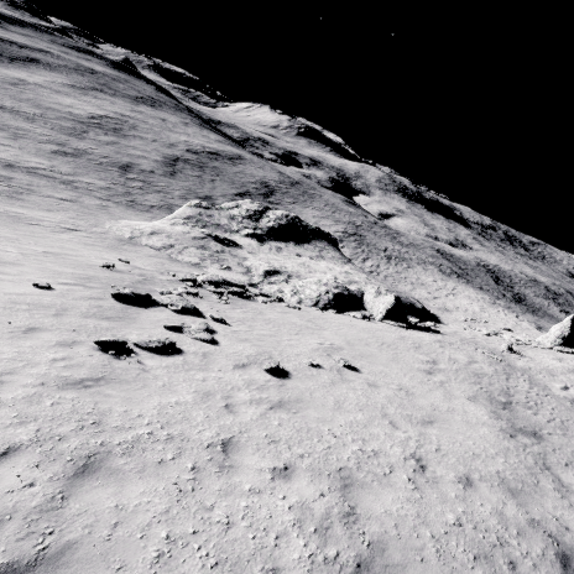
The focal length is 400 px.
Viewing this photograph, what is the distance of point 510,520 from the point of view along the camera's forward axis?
735 centimetres

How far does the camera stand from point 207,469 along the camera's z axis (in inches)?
250

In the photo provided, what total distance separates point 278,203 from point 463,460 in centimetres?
6798

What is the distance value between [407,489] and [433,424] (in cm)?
346

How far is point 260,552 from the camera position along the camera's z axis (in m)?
5.15

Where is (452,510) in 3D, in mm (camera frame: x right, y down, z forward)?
(3001, 4038, 7079)

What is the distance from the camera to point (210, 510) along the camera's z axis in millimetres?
5591

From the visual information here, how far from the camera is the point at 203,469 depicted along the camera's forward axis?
20.8 ft

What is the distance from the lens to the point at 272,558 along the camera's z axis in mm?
5103

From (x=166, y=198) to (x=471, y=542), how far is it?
50.9 metres

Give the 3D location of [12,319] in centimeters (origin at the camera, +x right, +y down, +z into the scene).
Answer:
(-666, 79, 1001)

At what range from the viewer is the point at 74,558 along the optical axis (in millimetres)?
4424

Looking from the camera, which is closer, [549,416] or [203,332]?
[203,332]

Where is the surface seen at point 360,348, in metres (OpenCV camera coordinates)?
(2.95, 2.42, 15.63)

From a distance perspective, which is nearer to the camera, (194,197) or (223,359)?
(223,359)

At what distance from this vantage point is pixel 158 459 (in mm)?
6264

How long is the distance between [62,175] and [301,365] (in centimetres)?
4082

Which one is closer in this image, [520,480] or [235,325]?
[520,480]

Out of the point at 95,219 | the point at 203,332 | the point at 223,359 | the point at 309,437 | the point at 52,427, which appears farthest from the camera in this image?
the point at 95,219

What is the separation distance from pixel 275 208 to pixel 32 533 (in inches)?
2659

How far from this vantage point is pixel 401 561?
5634 mm

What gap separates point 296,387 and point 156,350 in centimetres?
372

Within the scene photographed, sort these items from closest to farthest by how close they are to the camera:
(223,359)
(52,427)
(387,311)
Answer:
(52,427)
(223,359)
(387,311)
